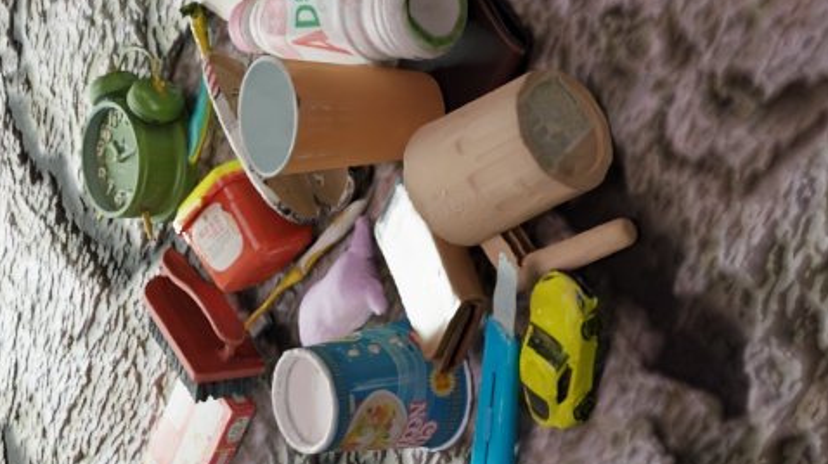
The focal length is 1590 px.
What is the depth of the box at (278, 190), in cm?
117.8
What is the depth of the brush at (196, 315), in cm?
128.5
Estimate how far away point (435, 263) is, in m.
1.036
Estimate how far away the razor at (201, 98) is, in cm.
131.0
